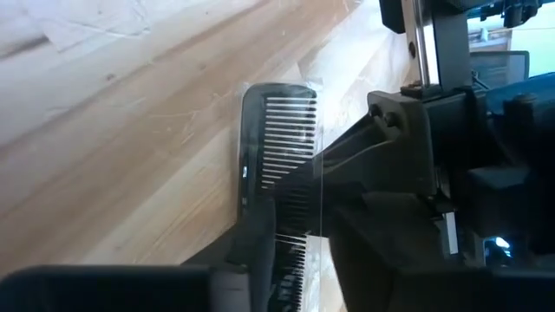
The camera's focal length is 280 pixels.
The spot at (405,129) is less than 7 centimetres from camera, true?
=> no
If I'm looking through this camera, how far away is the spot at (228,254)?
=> 6.1 centimetres
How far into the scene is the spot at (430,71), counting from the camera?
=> 10.7 centimetres
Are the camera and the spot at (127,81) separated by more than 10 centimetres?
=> no
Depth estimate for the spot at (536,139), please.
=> 9.0 centimetres
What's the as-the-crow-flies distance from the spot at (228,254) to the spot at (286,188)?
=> 5.3 centimetres
